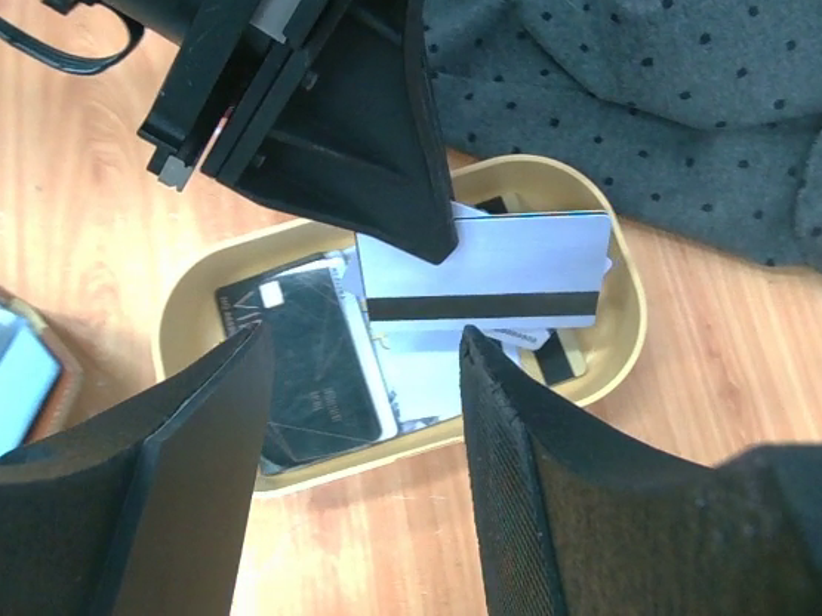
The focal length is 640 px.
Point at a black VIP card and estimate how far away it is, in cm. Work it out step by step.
Location: (328, 422)
Opposite edges: (277, 270), (332, 454)
Size in pixels = √((332 - 277)² + (454 - 270)²) = 192 px
True size ≈ 8.4 cm
Distance from the camera = focal length · true size / size in pixels = 640 · 8.4 / 192 = 28.0 cm
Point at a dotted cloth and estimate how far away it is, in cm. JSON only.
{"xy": [738, 54], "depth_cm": 24.5}
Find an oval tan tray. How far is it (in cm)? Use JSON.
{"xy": [550, 187], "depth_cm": 26.8}
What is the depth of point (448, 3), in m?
0.309
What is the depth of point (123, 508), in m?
0.066
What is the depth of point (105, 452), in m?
0.075
